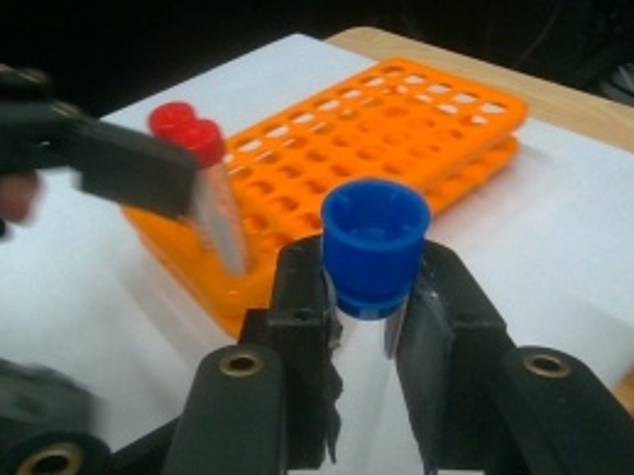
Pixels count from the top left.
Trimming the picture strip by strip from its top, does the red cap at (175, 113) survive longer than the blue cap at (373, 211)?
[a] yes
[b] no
b

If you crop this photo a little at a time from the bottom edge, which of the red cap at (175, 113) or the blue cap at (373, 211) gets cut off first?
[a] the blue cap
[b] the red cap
a

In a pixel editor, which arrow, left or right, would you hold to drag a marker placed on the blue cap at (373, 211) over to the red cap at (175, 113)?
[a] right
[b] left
b

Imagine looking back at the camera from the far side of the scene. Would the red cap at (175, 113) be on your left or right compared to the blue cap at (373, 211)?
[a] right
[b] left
a

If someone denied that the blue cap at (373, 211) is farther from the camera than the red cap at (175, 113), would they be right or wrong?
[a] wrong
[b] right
b

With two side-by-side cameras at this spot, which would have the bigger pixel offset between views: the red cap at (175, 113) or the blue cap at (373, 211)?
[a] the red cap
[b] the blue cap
b

